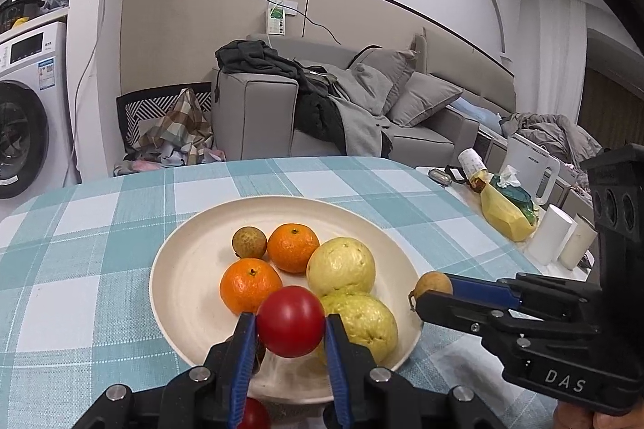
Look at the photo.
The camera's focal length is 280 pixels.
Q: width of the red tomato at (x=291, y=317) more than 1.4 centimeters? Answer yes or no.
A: yes
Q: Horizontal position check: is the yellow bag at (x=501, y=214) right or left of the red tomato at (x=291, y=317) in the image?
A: right
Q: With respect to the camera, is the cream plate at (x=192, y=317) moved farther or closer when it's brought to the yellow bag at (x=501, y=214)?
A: farther
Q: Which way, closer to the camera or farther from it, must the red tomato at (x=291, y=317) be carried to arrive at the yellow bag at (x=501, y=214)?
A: farther
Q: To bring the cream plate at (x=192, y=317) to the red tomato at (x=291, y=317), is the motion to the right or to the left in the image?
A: right
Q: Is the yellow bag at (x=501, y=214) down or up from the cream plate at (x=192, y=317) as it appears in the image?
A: up
